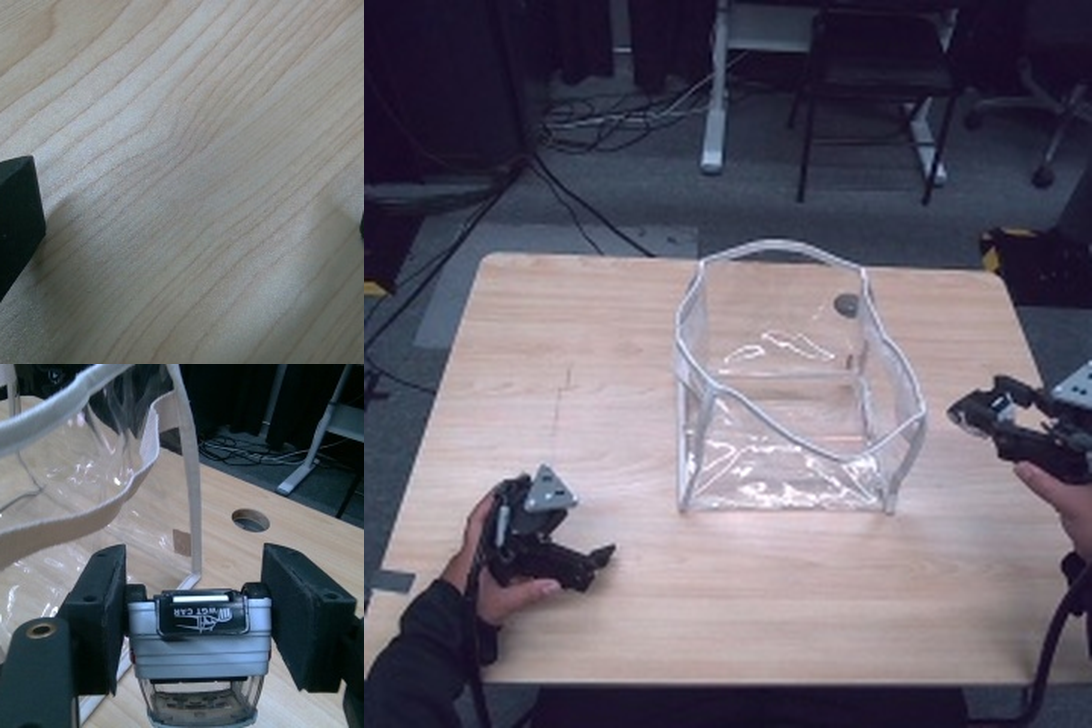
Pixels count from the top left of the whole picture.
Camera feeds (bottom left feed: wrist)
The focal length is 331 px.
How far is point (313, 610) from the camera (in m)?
0.07
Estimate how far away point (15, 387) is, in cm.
31.7
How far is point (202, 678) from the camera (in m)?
0.09
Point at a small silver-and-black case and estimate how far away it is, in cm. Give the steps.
Pixel: (197, 643)
Endpoints: (133, 660), (271, 654)
Span in pixels = √((271 - 133)² + (660 - 654)²) = 138 px
Real span ≈ 3.7 cm
Distance = focal length · real span / span in pixels = 331 · 3.7 / 138 = 8.9 cm
